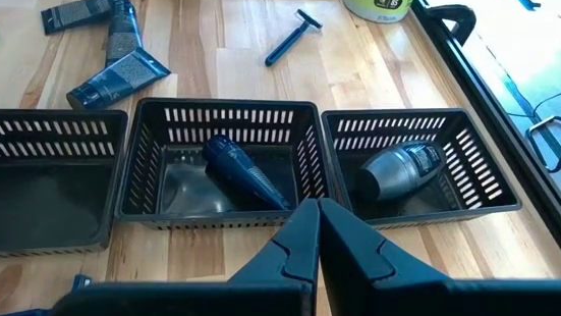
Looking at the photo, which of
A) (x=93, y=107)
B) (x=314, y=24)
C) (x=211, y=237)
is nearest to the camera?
(x=211, y=237)

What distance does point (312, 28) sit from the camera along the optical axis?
1.498ft

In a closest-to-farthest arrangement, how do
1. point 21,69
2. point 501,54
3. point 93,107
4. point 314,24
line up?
point 93,107 < point 21,69 < point 314,24 < point 501,54

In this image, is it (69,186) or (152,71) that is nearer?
(69,186)

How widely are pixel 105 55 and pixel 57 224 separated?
203 millimetres

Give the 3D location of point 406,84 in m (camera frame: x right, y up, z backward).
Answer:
(0.162, 0.094, -0.416)

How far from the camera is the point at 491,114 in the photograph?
1.253 ft

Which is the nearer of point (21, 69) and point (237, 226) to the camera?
point (237, 226)

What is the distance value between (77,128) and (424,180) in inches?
11.85

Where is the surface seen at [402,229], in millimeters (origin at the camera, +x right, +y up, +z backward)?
(111, -65, -298)

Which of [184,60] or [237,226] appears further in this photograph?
[184,60]

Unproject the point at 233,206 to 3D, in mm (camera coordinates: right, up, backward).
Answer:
(-40, -42, -289)

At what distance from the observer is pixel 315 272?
0.202 ft

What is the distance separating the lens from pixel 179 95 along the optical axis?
0.36 meters

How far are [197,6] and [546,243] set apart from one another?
1.604ft

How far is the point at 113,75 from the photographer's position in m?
0.33

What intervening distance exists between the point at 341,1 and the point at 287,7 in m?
0.09

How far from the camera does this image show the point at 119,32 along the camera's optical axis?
1.222 feet

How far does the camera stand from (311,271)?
61 millimetres

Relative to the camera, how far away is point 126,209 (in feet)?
0.75

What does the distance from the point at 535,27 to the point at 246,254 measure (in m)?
2.92

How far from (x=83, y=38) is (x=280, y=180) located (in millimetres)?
289

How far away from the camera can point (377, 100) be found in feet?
1.28
